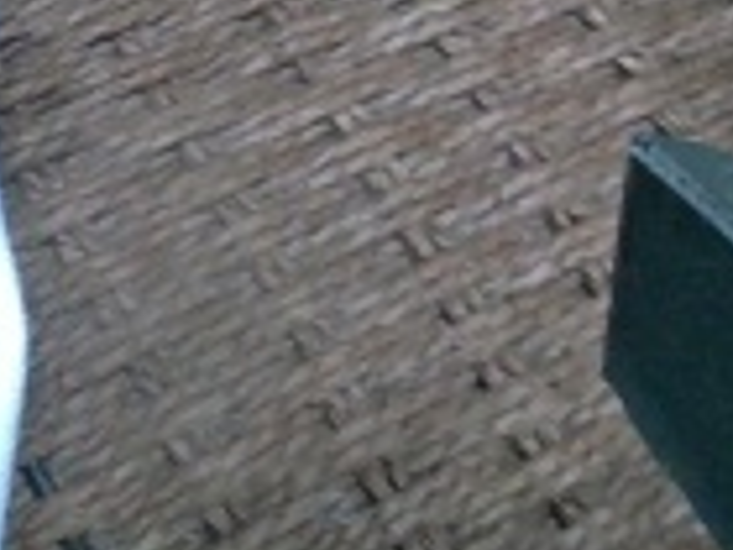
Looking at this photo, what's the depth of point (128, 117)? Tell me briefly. The distance between the lens and point (128, 117) is 18.4cm.
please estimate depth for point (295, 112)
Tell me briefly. Point (295, 112) sits 19.2cm from the camera.
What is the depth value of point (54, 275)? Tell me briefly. Along the camera's viewing axis, point (54, 275) is 17.5cm out.
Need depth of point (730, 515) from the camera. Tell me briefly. The camera is separated from point (730, 515) by 9.5cm.
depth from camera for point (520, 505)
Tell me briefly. In this image, the depth of point (520, 505) is roughly 19.1cm.
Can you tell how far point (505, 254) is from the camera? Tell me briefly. In this image, the depth of point (505, 254) is roughly 20.0cm.
